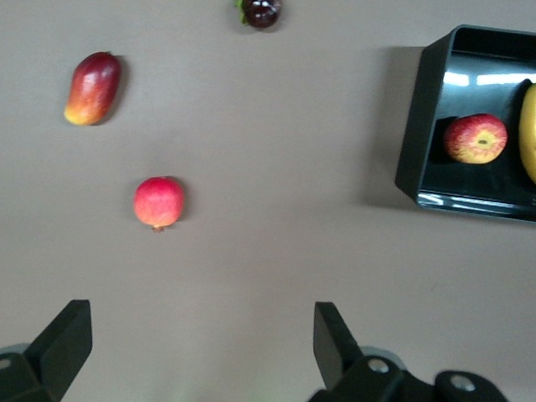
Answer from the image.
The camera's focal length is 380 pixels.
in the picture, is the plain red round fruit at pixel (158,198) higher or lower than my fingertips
higher

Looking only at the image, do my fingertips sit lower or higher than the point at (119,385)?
higher

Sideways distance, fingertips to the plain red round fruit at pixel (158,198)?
91mm to the left

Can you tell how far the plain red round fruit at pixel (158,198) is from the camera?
569mm

